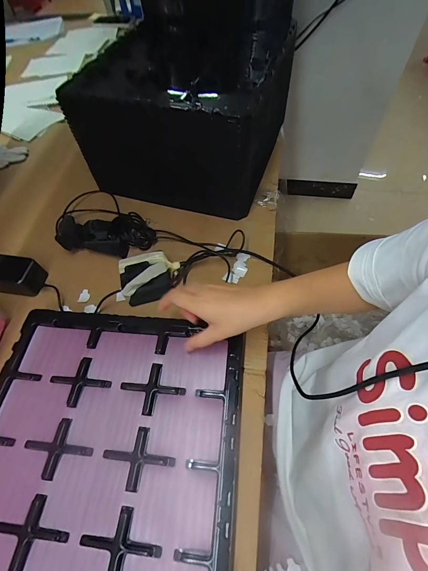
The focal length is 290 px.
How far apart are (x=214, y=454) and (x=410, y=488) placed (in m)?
0.210

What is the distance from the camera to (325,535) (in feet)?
1.157

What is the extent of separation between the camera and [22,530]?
12.76 inches

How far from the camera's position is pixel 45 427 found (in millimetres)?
382

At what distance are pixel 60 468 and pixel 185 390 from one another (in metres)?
0.174

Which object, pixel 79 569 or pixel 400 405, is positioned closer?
pixel 400 405

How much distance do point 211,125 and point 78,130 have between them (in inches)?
10.30

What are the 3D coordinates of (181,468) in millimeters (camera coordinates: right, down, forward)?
(-39, 219, 351)

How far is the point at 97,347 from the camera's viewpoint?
0.435m

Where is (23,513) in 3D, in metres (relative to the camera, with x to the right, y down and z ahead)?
(-0.217, 0.260, 0.334)

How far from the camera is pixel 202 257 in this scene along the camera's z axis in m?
0.512

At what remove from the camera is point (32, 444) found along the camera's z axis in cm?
37.4

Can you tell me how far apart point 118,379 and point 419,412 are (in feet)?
1.142

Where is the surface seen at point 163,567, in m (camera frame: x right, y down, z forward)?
(-0.052, 0.293, 0.305)

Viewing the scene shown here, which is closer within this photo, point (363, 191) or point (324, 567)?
point (324, 567)

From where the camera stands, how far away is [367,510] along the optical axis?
0.252m

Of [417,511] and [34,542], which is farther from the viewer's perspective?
[34,542]

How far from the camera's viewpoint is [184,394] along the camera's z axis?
1.301 ft

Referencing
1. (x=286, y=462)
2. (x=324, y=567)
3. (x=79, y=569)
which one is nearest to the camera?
(x=79, y=569)

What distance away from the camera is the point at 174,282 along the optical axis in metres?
0.524

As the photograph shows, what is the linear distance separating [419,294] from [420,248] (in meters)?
0.052

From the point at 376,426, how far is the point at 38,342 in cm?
44.8

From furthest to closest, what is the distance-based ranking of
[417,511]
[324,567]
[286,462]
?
[286,462]
[324,567]
[417,511]
